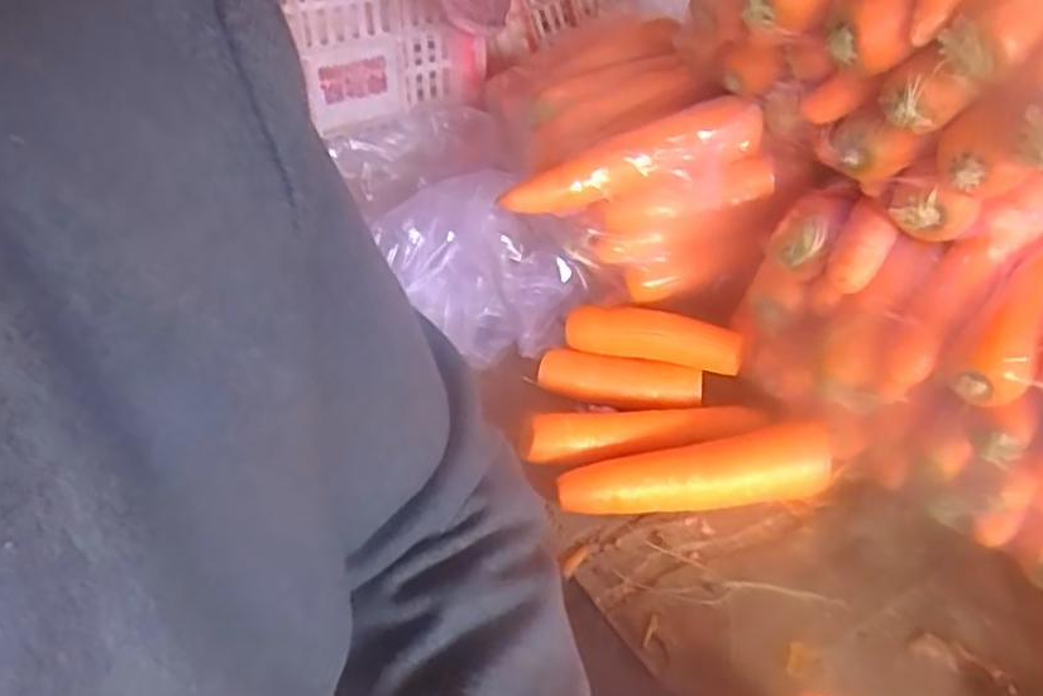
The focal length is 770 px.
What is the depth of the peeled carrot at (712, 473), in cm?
61.8
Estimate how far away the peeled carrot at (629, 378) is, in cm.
69.3
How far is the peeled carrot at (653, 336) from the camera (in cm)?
69.3
